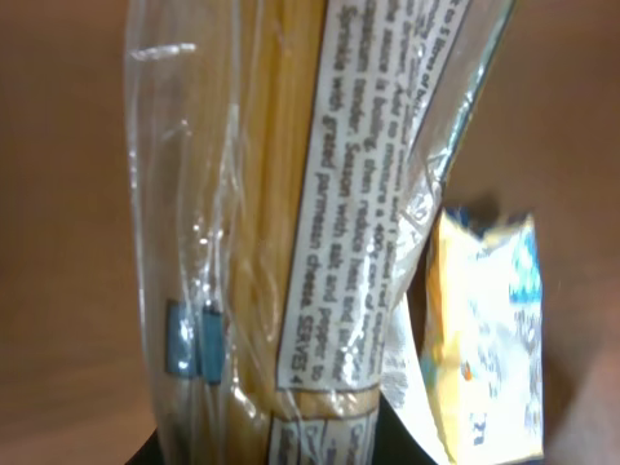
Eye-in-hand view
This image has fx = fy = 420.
what depth is the spot at (526, 361) at
a) 18.5 centimeters
b) 71.0 centimeters
c) 36.2 centimeters
c)
What's the distance to the spot at (446, 416) from the camera position?
a) 84.7 centimeters
b) 20.8 centimeters
c) 53.0 centimeters
d) 33.2 centimeters
d)
Checking: how far is the spot at (494, 105) from my camera right now?
a) 24.5 centimeters
b) 43.7 centimeters
b)
